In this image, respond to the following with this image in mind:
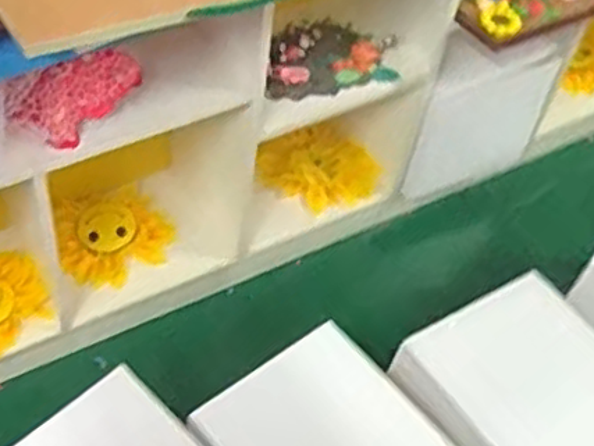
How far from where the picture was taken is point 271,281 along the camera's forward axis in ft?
6.34

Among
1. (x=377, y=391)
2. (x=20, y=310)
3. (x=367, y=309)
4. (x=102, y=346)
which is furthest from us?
(x=367, y=309)

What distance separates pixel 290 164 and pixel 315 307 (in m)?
0.34

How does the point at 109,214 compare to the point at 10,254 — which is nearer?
the point at 10,254

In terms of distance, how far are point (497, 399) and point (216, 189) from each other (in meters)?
0.64

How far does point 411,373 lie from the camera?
1.51 metres

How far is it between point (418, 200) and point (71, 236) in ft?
2.58

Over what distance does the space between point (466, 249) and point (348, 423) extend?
82.3cm

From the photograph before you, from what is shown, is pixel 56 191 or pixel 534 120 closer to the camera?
pixel 56 191

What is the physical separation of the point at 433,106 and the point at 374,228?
0.33m

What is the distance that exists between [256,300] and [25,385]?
1.834 ft

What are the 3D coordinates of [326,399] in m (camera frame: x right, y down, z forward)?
(0.041, 0.277, 1.339)

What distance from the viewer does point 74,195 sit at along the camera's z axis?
176.0 cm

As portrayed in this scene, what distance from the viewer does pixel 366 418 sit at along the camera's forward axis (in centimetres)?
131.8

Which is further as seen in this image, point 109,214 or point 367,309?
point 367,309

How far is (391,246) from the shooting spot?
2.01m

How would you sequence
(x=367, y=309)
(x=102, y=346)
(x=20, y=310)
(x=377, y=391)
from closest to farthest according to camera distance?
(x=377, y=391) → (x=20, y=310) → (x=102, y=346) → (x=367, y=309)

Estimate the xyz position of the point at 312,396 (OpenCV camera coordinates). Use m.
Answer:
(0.019, 0.274, 1.342)

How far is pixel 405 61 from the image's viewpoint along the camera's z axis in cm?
162.9

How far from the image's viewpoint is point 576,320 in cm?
156.3

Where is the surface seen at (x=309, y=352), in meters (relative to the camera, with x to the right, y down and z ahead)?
(0.016, 0.214, 1.408)

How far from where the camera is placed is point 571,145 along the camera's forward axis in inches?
88.92

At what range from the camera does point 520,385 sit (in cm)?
156.4
